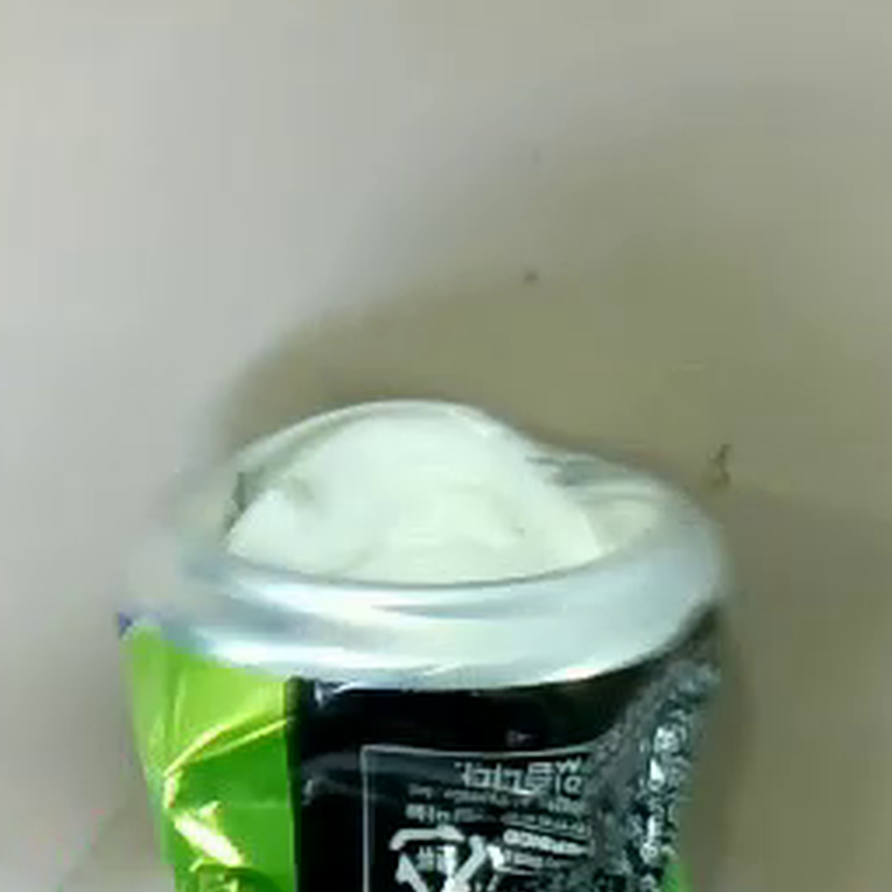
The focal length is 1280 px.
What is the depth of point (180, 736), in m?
0.12
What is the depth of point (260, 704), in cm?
11.0
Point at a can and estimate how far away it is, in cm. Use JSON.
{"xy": [418, 781], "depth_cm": 10.9}
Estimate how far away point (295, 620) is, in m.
0.11
